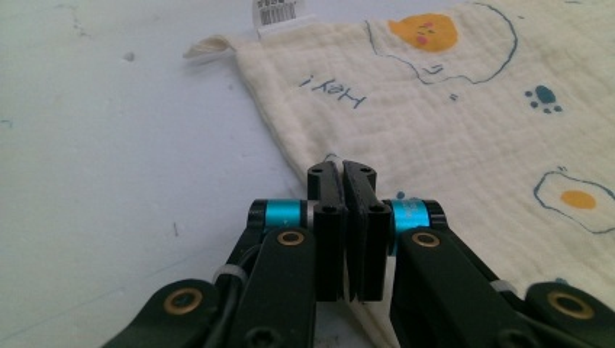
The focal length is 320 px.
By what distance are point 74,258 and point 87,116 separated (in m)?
0.07

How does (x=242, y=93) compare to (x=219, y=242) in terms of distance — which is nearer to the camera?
(x=219, y=242)

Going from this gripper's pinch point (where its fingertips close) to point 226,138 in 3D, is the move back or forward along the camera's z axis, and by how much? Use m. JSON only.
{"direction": "forward", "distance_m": 0.019}

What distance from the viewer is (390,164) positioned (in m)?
0.13

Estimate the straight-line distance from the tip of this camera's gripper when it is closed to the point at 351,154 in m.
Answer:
0.02

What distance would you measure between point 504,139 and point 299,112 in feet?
0.29

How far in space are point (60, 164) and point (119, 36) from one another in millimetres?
82

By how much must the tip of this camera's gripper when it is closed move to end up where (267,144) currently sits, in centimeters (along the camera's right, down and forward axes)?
(-2.6, -2.0, 1.7)

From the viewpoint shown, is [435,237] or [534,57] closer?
[435,237]

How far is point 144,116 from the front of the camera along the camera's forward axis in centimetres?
13.9

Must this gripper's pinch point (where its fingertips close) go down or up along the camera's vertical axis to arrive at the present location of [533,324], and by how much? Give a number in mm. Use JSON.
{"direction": "down", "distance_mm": 18}

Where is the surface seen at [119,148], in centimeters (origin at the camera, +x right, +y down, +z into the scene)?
(-7.8, -1.1, 13.0)

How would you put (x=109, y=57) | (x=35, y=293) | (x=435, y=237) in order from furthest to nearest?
(x=109, y=57)
(x=35, y=293)
(x=435, y=237)

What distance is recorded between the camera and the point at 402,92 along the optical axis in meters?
0.15

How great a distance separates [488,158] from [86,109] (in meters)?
0.17

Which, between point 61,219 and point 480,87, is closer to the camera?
point 61,219

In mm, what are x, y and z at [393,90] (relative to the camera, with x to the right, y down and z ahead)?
(40, -39, 147)

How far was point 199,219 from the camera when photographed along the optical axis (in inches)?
4.45

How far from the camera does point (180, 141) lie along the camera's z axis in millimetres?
131

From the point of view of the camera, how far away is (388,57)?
0.523 ft

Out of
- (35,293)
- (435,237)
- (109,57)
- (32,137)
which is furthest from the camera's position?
(109,57)

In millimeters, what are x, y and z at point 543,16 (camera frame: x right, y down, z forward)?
(134, -90, 178)

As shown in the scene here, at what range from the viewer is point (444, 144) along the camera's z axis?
0.430 ft

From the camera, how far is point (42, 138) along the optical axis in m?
0.13

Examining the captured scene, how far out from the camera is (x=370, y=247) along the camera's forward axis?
0.08 meters

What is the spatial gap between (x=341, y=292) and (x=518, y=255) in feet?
0.22

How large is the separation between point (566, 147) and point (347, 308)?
117 millimetres
